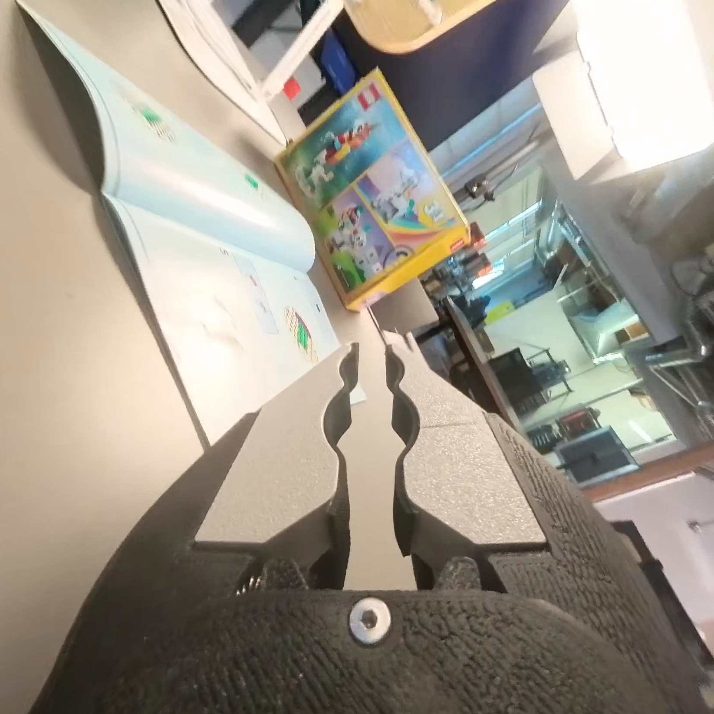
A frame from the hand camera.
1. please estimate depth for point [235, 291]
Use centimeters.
21.4cm.
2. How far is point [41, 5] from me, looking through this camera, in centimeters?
20.7cm.
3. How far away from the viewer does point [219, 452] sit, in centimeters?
8.4cm.
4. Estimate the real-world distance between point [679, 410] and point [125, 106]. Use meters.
6.484m.
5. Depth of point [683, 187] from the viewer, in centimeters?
295.0cm.
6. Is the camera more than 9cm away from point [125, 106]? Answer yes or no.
Yes.
